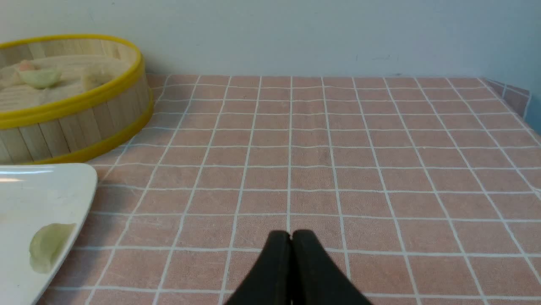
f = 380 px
Prompt: Is the pale green dumpling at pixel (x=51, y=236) most distant from the left or right edge of the photo?
Response: right

Prompt: To bring the pale green dumpling to the middle of the view, should the image content be dragged left or right?
Response: right

Prompt: Counting pixel columns from the left edge, does the plate at pixel (x=47, y=192) come after the middle column?
Response: no

